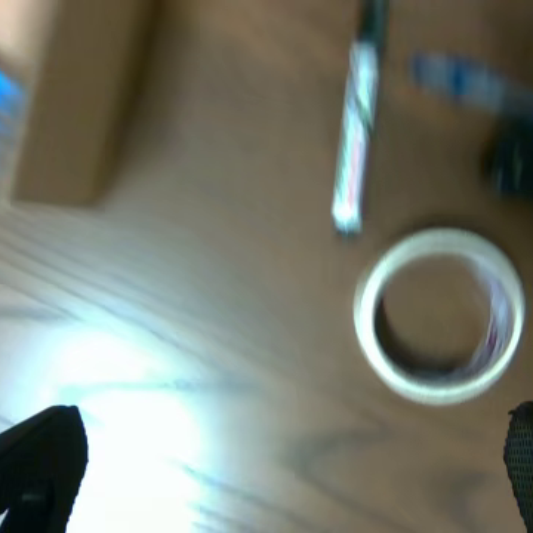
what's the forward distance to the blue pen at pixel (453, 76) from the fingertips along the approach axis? About 22.5cm
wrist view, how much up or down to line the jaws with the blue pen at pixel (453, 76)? Up by 5.5cm
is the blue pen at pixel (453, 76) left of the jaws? No
